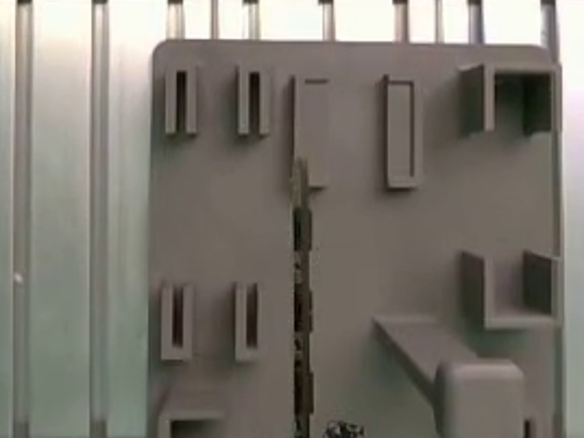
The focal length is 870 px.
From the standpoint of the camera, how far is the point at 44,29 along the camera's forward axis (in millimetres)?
439

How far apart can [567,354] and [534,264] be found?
0.191 ft

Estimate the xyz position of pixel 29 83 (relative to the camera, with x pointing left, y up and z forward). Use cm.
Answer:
(13.7, 7.0, 44.1)

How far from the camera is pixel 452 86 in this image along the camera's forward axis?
17.74 inches

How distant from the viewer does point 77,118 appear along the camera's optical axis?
44.3 cm

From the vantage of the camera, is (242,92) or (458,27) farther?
(458,27)

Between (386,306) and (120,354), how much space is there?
13.9 centimetres

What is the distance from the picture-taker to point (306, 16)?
0.448 meters

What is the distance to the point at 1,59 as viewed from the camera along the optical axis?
43.8 cm

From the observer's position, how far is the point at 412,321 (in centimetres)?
45.3

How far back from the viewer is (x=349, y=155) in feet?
1.470

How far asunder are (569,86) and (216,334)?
22.7 cm

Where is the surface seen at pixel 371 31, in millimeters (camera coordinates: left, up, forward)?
(-42, 99, 451)

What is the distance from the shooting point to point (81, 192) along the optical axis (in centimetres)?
44.5

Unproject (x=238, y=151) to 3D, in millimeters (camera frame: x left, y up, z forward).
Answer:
(28, 35, 444)

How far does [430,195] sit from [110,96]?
17.4 cm

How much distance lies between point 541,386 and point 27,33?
1.068 ft

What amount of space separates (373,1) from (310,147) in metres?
0.087

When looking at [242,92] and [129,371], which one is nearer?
[242,92]

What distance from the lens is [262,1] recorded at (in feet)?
1.466
